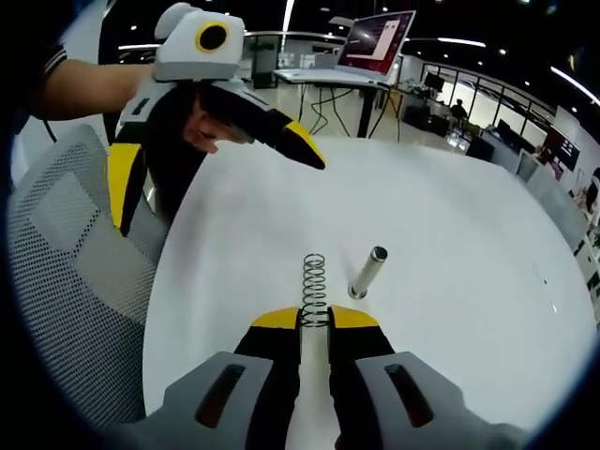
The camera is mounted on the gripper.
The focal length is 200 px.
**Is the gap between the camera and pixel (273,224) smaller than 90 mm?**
no

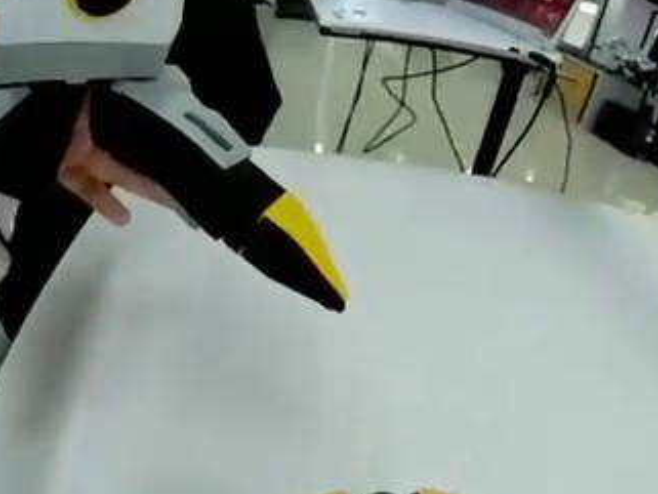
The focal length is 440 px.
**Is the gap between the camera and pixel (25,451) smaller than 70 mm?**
no

